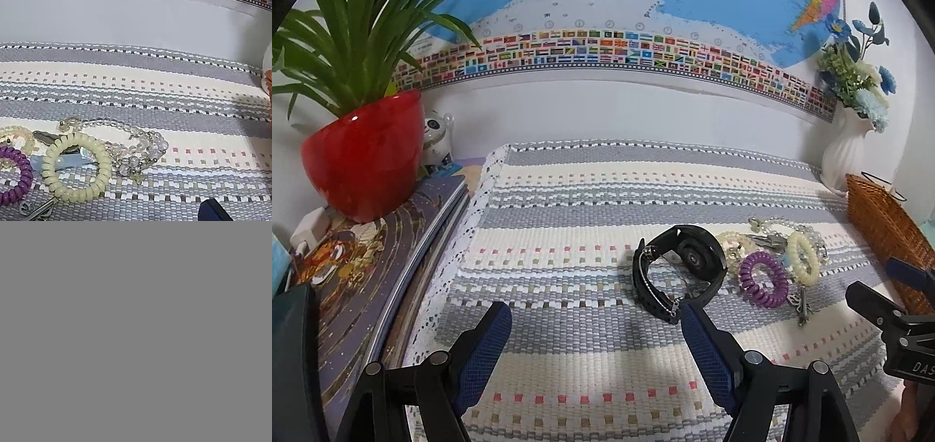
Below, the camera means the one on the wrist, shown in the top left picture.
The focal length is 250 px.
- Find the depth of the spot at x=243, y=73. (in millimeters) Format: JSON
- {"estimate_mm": 390}
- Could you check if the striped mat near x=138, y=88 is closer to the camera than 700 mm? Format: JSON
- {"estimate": true}
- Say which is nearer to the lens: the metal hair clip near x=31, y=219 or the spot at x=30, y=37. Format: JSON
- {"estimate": "metal hair clip near x=31, y=219"}
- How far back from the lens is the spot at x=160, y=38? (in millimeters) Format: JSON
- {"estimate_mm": 392}
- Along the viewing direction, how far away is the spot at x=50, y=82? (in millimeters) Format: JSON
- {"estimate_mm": 302}
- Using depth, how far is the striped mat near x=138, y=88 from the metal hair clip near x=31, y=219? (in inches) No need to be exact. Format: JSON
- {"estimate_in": 8}
